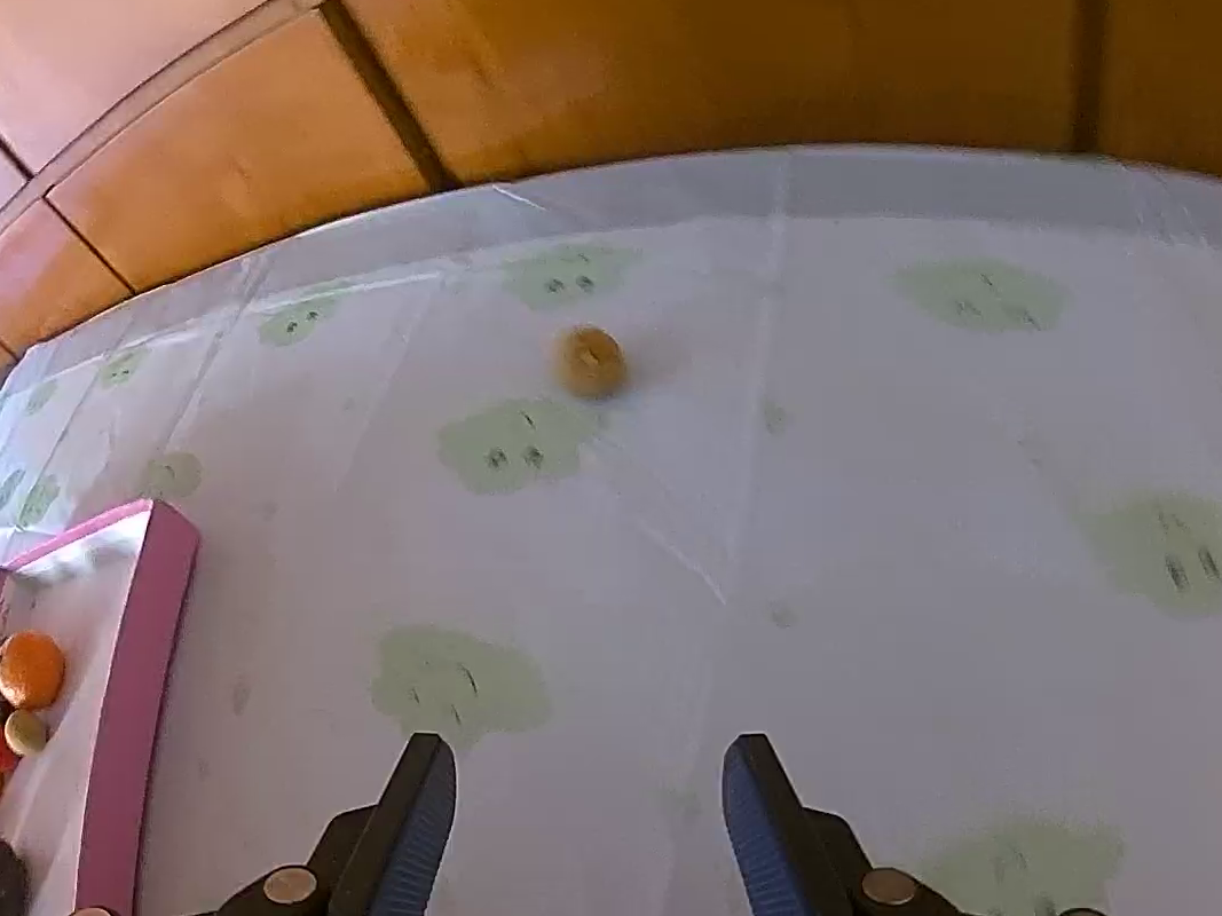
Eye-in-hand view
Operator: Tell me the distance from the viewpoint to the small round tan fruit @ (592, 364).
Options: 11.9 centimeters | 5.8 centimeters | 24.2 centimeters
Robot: 24.2 centimeters
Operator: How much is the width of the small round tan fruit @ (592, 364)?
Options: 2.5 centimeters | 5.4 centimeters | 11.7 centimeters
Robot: 2.5 centimeters
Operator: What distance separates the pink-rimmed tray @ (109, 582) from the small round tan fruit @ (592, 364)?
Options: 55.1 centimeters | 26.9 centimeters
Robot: 26.9 centimeters
